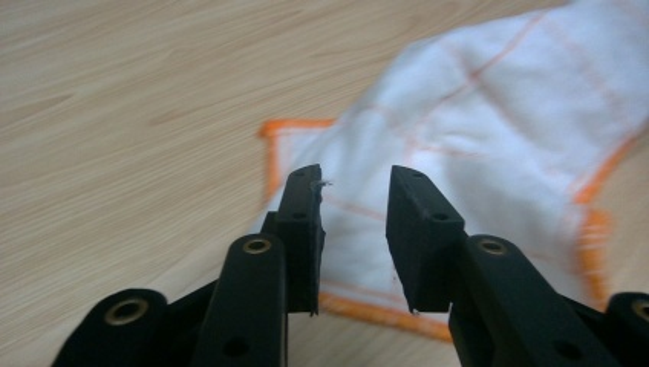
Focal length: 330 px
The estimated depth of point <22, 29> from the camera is 256 mm.
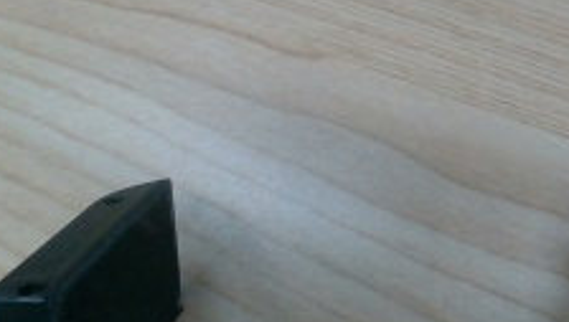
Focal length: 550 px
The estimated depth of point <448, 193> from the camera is 108 mm.
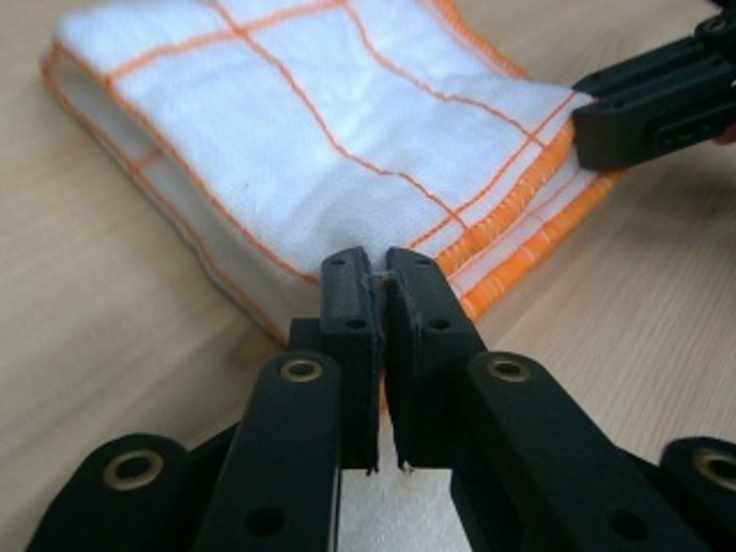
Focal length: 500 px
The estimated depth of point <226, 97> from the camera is 122 mm.
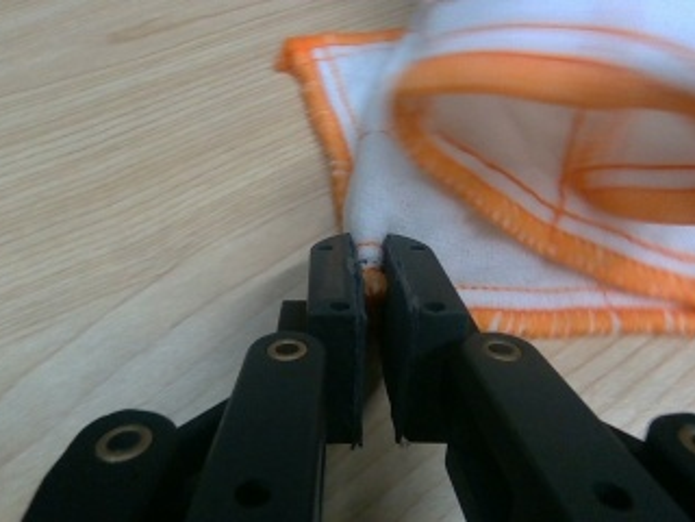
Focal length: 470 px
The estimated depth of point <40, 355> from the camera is 104 mm.
